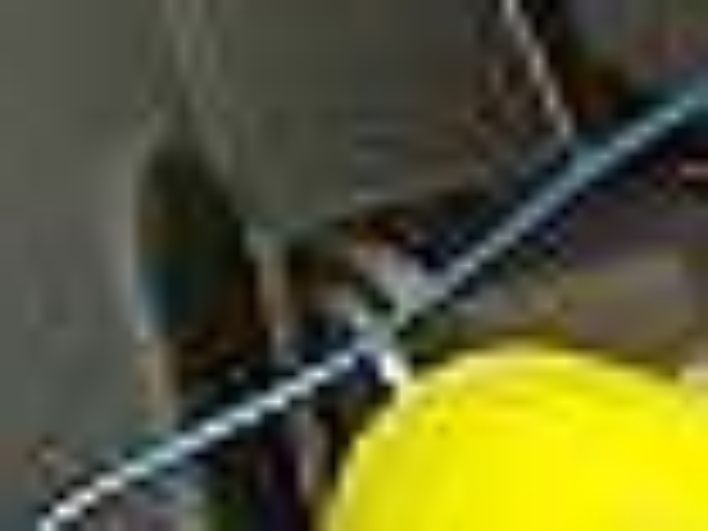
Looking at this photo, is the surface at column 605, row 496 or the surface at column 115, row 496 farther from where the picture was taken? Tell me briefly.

The surface at column 115, row 496 lies farther out.

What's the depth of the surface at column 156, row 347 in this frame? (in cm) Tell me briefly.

Approximately 41.5 centimetres.

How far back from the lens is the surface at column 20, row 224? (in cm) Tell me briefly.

40.8 centimetres.

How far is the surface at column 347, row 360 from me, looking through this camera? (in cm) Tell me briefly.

Depth: 35.7 centimetres.

